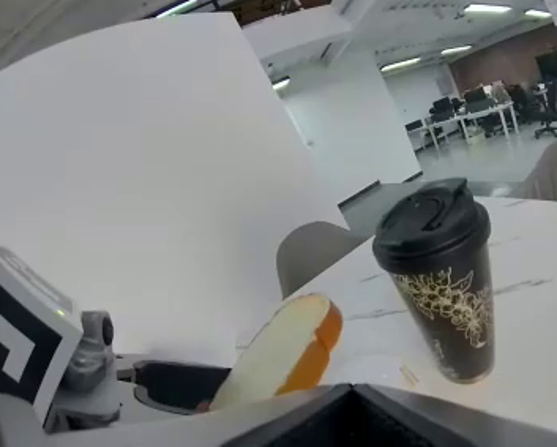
| viewer distance to the cup near x=439, y=285 | 0.12 m. |
| point x=134, y=319 z-depth | 1.31 m. |
| point x=458, y=117 depth (from camera) | 4.23 m. |
| d(the cup near x=439, y=285, point x=134, y=319) | 1.61 m. |
| camera range gap point x=445, y=127 over point x=321, y=217 | 3.19 m. |
| point x=289, y=130 depth (from camera) | 1.41 m. |
| nearer item, point x=171, y=144 vs point x=540, y=191 | Point x=540, y=191. |
